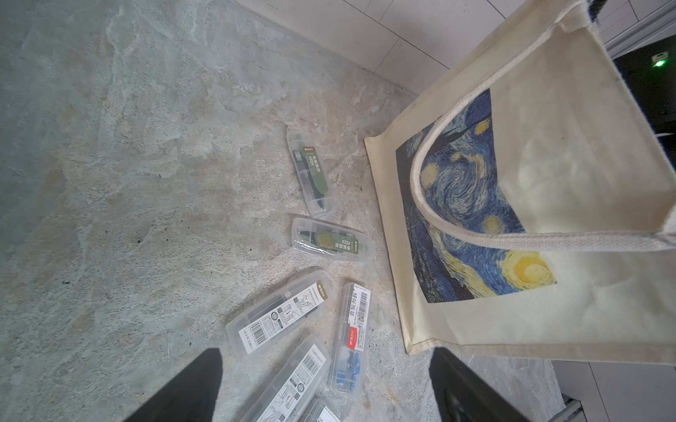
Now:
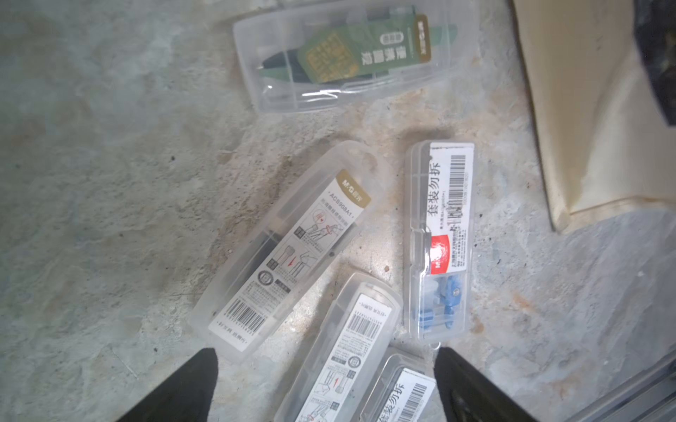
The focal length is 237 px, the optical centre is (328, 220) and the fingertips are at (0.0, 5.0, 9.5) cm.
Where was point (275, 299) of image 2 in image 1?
[274, 329]
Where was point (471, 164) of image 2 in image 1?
[369, 299]
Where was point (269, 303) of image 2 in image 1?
[271, 330]
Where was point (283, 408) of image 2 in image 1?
[248, 413]
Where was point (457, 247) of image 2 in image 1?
[360, 337]
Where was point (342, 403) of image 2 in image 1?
[286, 417]
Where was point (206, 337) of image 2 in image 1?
[232, 338]
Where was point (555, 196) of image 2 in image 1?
[405, 333]
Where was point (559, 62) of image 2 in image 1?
[400, 272]
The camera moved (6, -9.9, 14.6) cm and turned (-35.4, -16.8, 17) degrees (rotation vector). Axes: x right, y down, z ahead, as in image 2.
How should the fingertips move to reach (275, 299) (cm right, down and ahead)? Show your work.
In image 1: (274, 329)
Lens distortion: small
With the camera's turn undone = (274, 329) rotated by (35.4, 16.8, -17) degrees = (357, 176)
Shift in y = 176 − 299 = -123 px
Pixels from centre = 176 − 220 = -44 px
Depth = (focal length × move down − pixels from centre × move ahead) / shift = (237 × (-9.9) − (-44) × 14.6) / (-123) = (-2346.3 − (-642.4)) / (-123) = -1703.9 / (-123) = 13.9 cm
Right of the camera ≈ -3.1 cm
Down from the camera ≈ 4.3 cm
From the fingertips = (right, down, depth) − fingertips = (-3.1, 4.3, 13.9) − (0.0, 5.0, 9.5) = (-3.1, -0.7, 4.4) cm
Is that point where the fingertips would close? no
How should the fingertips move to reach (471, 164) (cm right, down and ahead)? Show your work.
In image 1: (369, 299)
Lens distortion: small, but non-square pixels can throw off triangulation
Depth by eye ≈ 14.4 cm
Right of the camera = (x − centre x) × depth / focal length = (471 − 328) × 14.4 / 237 = 8.7 cm
Down from the camera = (y − centre y) × depth / focal length = (164 − 220) × 14.4 / 237 = -3.4 cm
From the fingertips = (right, down, depth) − fingertips = (8.7, -3.4, 14.4) − (0.0, 5.0, 9.5) = (8.7, -8.4, 4.9) cm
Is that point where the fingertips would close? no
